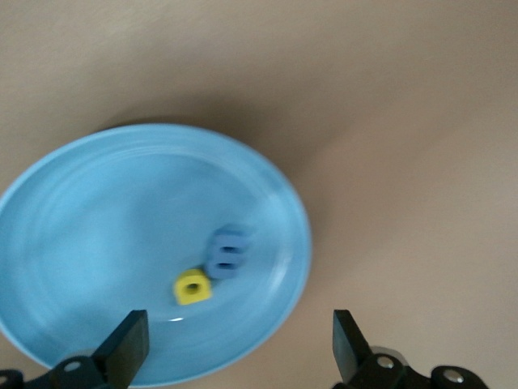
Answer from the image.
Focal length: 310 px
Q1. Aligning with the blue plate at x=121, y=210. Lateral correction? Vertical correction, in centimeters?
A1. Left: 7.8 cm and up: 5.1 cm

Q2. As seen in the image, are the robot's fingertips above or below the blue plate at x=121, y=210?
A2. Below

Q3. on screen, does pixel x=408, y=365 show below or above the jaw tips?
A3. Below

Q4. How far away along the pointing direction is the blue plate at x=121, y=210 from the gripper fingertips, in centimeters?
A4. Approximately 3.8 cm

